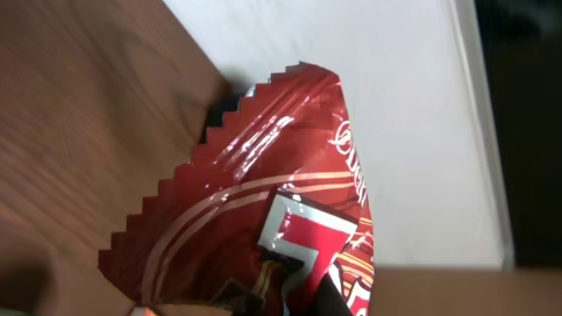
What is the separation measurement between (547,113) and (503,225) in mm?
357

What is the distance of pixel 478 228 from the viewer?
85.1cm

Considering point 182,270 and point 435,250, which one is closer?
point 182,270

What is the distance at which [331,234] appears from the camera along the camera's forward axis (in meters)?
0.08

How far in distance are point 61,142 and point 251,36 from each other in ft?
0.95

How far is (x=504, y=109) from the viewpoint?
56.5 centimetres

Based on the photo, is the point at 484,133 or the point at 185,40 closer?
the point at 185,40

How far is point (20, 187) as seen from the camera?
0.35 meters

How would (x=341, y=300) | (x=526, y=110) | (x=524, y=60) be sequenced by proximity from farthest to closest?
(x=526, y=110) > (x=524, y=60) > (x=341, y=300)

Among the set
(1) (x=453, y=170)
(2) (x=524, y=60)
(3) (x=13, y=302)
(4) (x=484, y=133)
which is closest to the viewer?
(3) (x=13, y=302)

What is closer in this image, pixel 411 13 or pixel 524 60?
pixel 411 13

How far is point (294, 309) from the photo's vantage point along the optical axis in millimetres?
75

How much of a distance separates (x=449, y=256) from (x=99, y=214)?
0.90 m

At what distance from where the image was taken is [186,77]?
549 mm

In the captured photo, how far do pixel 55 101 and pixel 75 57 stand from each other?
0.06 metres

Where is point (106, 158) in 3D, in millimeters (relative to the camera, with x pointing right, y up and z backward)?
(-197, -1, -428)

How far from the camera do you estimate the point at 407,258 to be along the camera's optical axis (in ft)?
3.52

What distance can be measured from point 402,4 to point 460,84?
156 mm

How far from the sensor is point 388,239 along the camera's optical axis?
1.00m

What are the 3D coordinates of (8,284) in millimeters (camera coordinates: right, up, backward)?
(-241, -112, -336)

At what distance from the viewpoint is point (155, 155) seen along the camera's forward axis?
0.49m

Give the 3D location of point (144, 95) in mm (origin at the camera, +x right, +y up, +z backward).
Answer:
(-173, 79, -482)

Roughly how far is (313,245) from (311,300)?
1.1 centimetres
